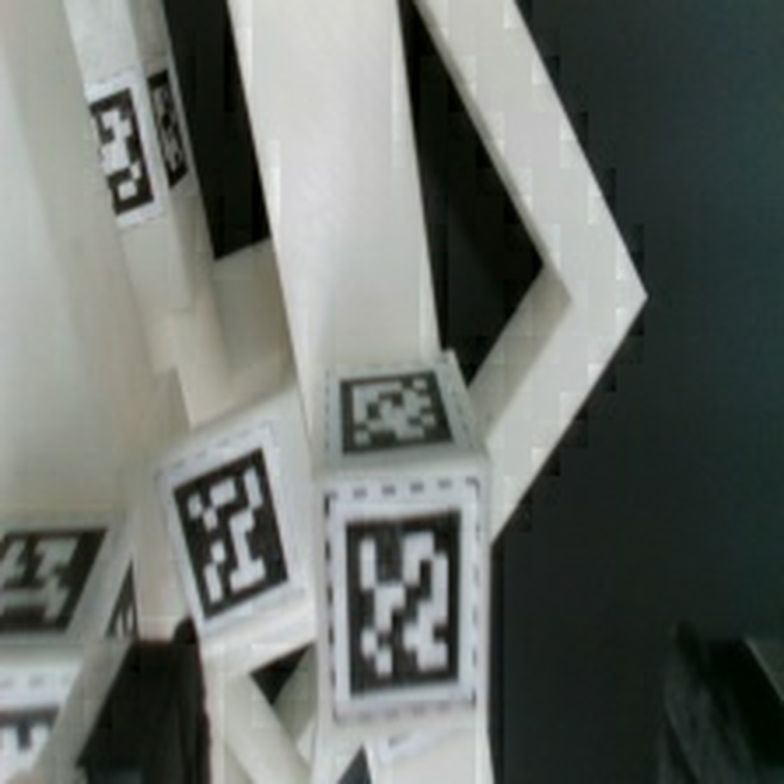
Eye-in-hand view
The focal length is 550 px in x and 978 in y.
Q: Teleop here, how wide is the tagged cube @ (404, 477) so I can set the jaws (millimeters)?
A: 25 millimeters wide.
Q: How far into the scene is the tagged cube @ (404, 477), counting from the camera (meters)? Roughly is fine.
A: Estimated at 0.08 meters.
